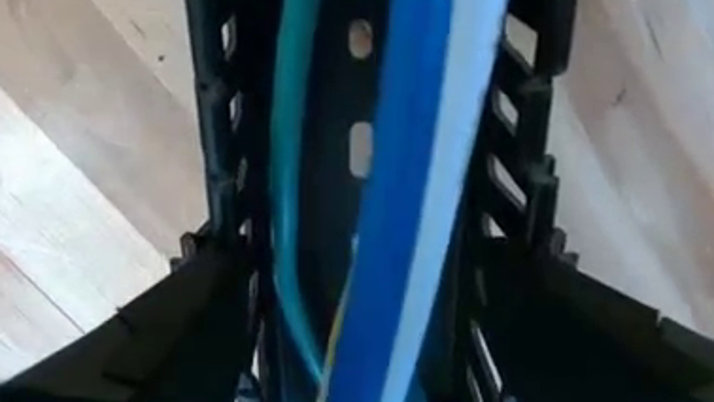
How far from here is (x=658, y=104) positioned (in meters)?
0.149

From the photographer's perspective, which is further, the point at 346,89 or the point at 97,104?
the point at 97,104

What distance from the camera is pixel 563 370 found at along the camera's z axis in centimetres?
8.6

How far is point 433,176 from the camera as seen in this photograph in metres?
0.074

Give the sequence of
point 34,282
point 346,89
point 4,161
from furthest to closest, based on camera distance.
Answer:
point 34,282 > point 4,161 > point 346,89

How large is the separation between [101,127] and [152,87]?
0.023 m

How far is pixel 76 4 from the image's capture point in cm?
15.3

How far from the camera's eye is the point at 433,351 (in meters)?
0.127

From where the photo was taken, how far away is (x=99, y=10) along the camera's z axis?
0.153 metres

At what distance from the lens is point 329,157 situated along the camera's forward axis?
113mm

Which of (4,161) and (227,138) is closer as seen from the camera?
(227,138)

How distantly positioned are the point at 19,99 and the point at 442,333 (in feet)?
0.448

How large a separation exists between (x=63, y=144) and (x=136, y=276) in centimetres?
5.2

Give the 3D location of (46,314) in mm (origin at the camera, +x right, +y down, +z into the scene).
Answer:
(-114, 42, 220)

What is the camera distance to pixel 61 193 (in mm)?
188

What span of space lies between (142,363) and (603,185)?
0.444 feet

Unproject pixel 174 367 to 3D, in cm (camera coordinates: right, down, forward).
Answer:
(-1.9, 1.7, 6.2)

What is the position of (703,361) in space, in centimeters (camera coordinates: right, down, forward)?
(3.6, 1.6, 6.6)

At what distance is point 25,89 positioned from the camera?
0.554 feet

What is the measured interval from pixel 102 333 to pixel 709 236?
15.8 cm

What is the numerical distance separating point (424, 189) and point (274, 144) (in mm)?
41

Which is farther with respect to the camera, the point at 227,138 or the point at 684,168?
the point at 684,168

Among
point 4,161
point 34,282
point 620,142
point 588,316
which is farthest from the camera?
point 34,282
